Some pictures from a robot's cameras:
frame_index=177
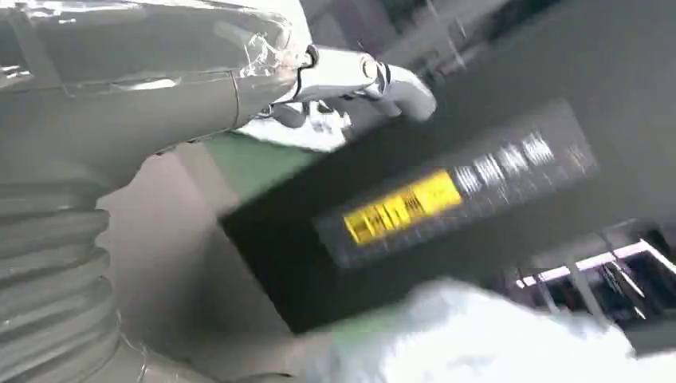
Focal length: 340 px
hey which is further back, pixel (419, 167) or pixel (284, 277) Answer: pixel (284, 277)
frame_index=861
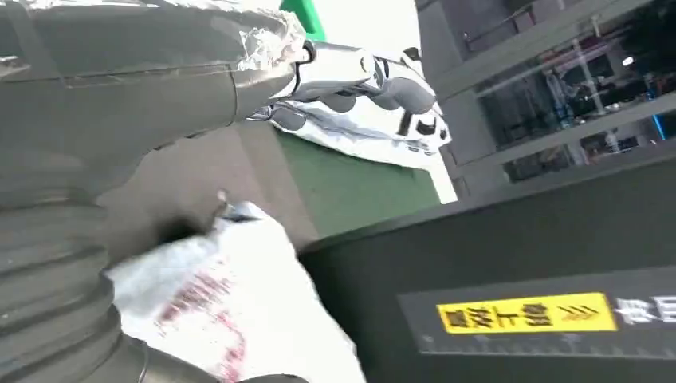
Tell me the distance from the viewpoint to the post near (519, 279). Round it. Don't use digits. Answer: nineteen centimetres
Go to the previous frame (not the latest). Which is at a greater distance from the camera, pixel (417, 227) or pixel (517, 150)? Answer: pixel (417, 227)
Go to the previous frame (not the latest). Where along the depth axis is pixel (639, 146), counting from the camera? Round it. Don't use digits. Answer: twenty centimetres
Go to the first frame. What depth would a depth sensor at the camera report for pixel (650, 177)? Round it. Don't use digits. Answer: twenty-one centimetres
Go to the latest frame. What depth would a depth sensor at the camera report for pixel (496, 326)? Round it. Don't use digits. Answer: twenty centimetres
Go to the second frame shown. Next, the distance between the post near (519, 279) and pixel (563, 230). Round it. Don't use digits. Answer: four centimetres
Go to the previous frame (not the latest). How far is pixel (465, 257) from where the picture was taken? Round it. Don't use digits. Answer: twenty-five centimetres
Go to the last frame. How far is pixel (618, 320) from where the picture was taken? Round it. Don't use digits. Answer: seventeen centimetres
